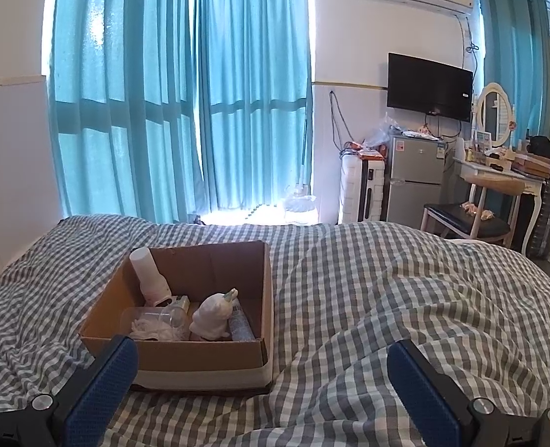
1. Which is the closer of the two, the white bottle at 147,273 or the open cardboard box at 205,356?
the open cardboard box
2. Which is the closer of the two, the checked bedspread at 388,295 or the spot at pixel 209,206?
the checked bedspread at 388,295
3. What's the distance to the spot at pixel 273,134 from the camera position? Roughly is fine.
246 cm
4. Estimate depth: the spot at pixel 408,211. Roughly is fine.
201 cm
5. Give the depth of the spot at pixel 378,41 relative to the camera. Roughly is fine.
196 cm
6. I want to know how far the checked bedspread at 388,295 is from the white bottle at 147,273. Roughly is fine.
34 cm
